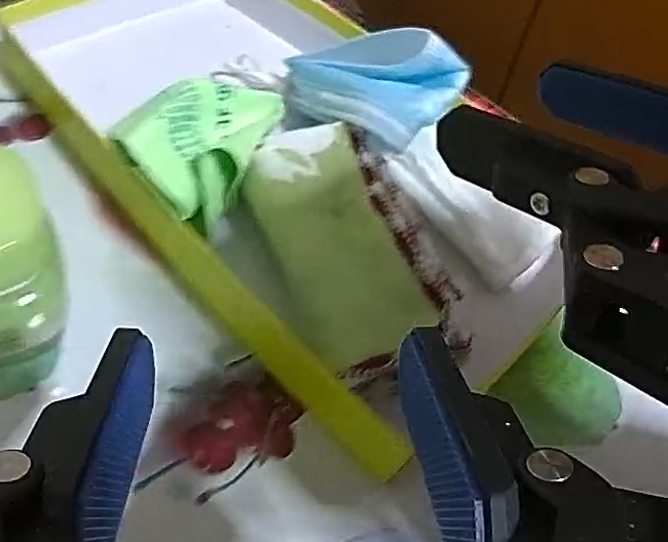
Seen from the camera, the surface at (331, 362) lies at a depth of 19.7 cm.
Seen from the camera, the surface at (638, 502) lies at a depth of 7.7 cm.
Seen from the camera, the surface at (396, 490) lies at a depth of 20.2 cm.
Seen from the camera, the surface at (223, 137) lies at a depth of 24.6 cm.
Seen from the camera, the surface at (174, 121) lies at a depth of 22.8 cm.
Seen from the camera, the surface at (34, 534) lies at a depth of 6.9 cm.
